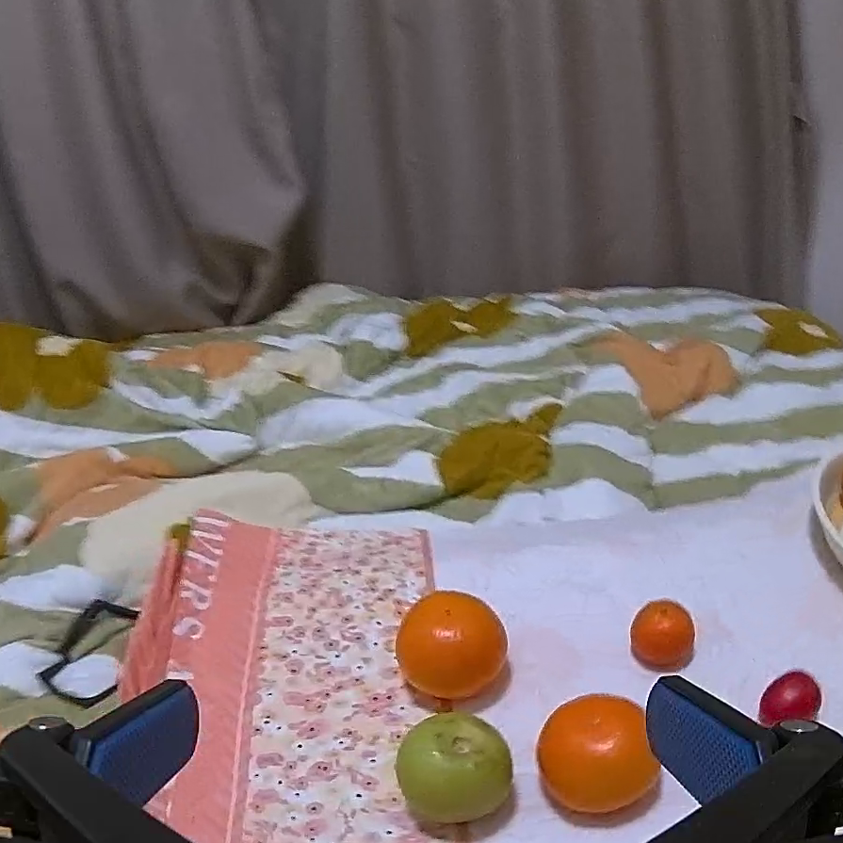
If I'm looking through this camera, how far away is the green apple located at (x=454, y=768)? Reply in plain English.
It's about 29.0 centimeters away.
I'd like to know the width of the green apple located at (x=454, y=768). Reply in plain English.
Probably around 5.1 centimeters.
